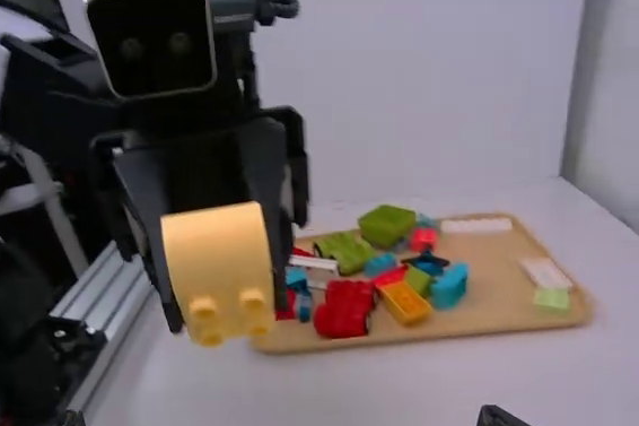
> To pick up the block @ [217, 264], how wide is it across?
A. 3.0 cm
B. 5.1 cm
A.
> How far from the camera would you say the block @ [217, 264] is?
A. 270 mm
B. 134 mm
B.
